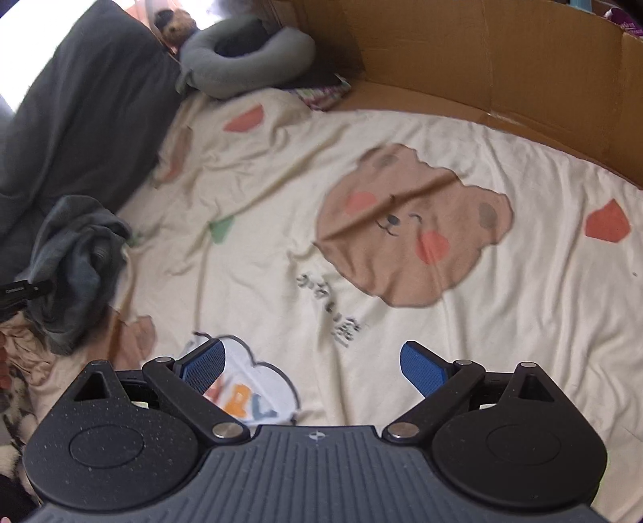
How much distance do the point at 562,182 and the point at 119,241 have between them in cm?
66.7

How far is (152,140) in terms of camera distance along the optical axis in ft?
1.795

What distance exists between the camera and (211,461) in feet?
0.158

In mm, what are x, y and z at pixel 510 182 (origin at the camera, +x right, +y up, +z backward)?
(222, 109, -287)

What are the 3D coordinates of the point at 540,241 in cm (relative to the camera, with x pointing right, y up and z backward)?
(22.3, 3.4, -24.2)

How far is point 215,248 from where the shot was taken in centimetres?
39.2

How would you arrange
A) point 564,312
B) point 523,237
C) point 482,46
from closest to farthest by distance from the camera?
point 564,312 < point 523,237 < point 482,46

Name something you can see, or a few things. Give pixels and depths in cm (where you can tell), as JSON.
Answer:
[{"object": "bear-print bedsheet", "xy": [414, 225], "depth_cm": 30.4}, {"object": "small brown plush toy", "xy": [174, 28]}]

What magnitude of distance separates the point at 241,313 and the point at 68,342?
14.06 inches

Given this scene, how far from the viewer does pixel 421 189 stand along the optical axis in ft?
1.041

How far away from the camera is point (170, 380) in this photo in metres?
0.078

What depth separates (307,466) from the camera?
0.049 m

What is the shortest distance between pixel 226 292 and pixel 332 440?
30.8cm

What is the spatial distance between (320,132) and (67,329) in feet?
1.731

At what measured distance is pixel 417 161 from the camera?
1.133 ft

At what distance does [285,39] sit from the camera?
47.3 centimetres

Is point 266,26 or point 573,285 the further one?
point 266,26

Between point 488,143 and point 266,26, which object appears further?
point 266,26
